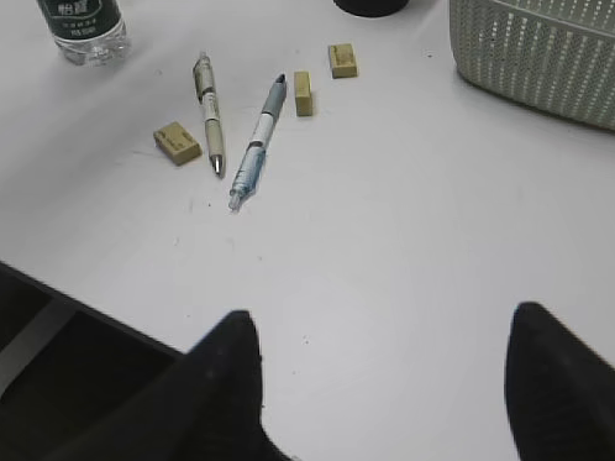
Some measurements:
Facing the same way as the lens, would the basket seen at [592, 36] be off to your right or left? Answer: right
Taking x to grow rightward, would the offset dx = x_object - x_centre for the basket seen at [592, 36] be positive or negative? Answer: positive
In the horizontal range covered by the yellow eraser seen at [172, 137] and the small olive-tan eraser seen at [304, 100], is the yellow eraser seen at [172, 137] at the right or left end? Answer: left
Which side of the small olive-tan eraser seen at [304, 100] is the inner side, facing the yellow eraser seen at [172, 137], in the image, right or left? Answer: left
